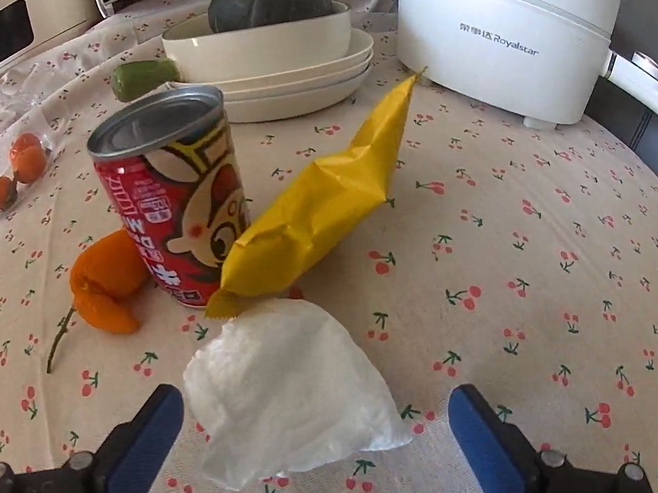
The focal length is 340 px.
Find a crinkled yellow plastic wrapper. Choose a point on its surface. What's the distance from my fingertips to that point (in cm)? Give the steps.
Where the fingertips would meet: at (314, 384), depth ≈ 13.1 cm
Crinkled yellow plastic wrapper: at (340, 188), depth ≈ 11.2 cm
Ahead = object depth - fingertip depth = 11.2 - 13.1 = -1.9 cm
Right of the fingertips ≈ 0.9 cm
Down from the fingertips ≈ -7.1 cm
Straight-line distance = √(ahead² + right² + down²) = √((-1.9)² + 0.9² + (-7.1)²) = 7.4 cm
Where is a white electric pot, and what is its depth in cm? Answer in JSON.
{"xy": [530, 42], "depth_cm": 16.2}
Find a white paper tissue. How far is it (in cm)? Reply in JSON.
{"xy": [285, 392], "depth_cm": 10.6}
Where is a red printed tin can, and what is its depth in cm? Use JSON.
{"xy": [162, 156], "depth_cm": 8.6}
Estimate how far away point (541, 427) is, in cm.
10.5
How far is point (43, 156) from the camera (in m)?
0.227
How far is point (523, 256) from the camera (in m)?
0.151
